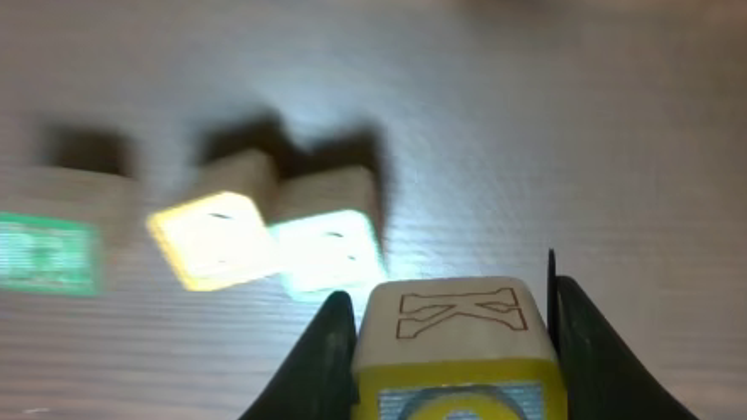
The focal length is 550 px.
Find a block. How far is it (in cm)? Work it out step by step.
Location: (454, 364)
Opposite edges: (353, 359), (556, 359)
Apparent size = 556 − 353 = 203 px
Physical size ≈ 2.7 cm
Depth = focal length × physical size ÷ apparent size = 550 × 2.7 ÷ 203 = 7.3 cm
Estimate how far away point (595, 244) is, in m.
0.216
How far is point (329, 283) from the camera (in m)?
0.181
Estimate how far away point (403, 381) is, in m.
0.071
